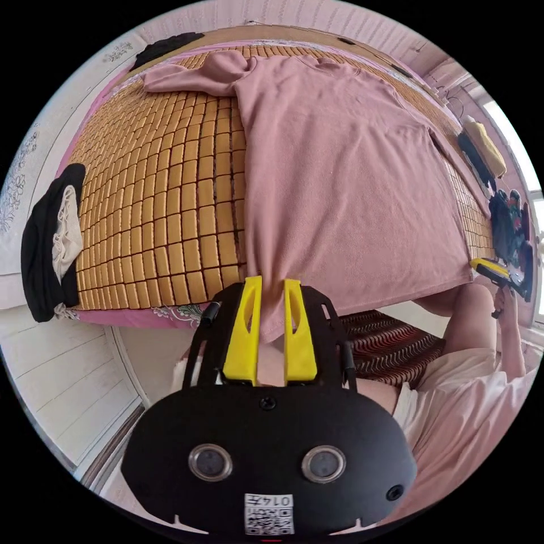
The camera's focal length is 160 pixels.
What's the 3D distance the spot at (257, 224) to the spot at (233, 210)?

approximately 38 mm

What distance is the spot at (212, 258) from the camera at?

approximately 170 mm

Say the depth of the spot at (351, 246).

approximately 173 mm

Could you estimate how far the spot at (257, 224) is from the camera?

approximately 160 mm

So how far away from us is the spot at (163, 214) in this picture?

approximately 164 mm

